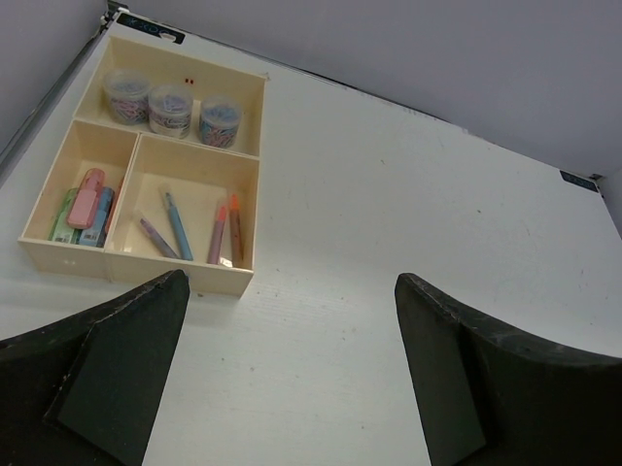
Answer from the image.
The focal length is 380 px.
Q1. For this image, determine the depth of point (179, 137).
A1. Its depth is about 54.9 cm.

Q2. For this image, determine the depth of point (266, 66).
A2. Its depth is about 71.6 cm.

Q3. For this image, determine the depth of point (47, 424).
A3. Its depth is about 7.1 cm.

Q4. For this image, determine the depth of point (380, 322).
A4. Its depth is about 51.7 cm.

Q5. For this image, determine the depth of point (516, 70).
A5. Its depth is about 73.6 cm.

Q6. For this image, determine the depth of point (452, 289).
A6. Its depth is about 58.9 cm.

